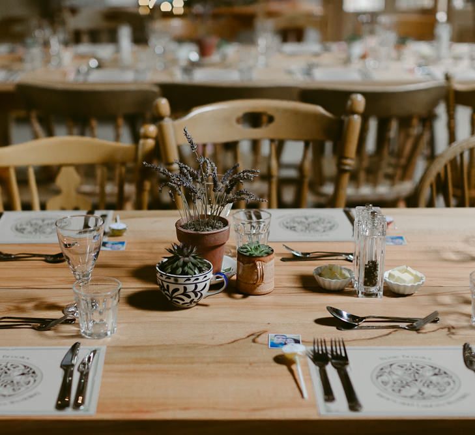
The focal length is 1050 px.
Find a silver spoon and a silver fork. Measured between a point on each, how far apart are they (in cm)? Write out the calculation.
Silver spoon: pixel (361, 318), depth ≈ 177.6 cm
Silver fork: pixel (343, 372), depth ≈ 162.3 cm
Gap across the image ≈ 8.4 cm
Depth gap = 177.6 - 162.3 = 15.3 cm
Straight-line distance = √(gap across the image² + depth gap²) = √(8.4² + 15.3²) = 17.5 cm
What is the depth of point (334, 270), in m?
1.938
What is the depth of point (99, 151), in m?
2.465
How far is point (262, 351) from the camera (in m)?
1.684
